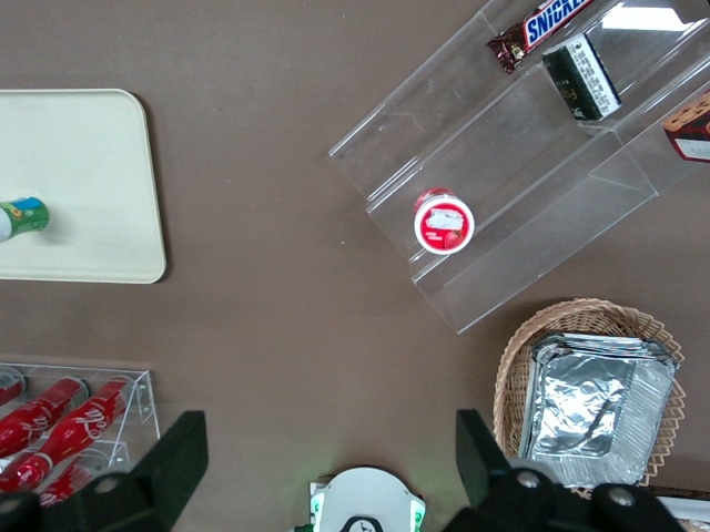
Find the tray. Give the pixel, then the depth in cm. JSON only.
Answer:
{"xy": [83, 167], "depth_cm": 58.5}

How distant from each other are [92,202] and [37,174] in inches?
3.34

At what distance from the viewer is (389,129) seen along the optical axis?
1.755 ft

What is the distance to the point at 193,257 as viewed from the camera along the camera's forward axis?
613 mm

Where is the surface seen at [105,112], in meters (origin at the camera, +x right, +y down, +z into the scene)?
(-0.336, -0.204, 0.559)

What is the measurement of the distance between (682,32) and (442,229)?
36.3 centimetres

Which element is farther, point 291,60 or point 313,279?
point 313,279

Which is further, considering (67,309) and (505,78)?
(67,309)

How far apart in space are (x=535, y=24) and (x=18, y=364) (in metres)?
0.889

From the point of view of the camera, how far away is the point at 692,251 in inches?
21.43

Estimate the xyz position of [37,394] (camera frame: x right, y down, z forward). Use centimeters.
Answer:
(-54.1, 21.4, 70.9)

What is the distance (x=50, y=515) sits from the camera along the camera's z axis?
0.094 meters

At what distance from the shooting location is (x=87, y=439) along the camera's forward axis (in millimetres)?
568

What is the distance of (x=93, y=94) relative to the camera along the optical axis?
55.3 cm

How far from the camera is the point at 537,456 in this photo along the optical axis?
0.590 meters

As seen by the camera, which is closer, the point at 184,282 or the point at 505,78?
the point at 505,78

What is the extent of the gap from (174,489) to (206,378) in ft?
1.974

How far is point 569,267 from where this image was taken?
566 millimetres
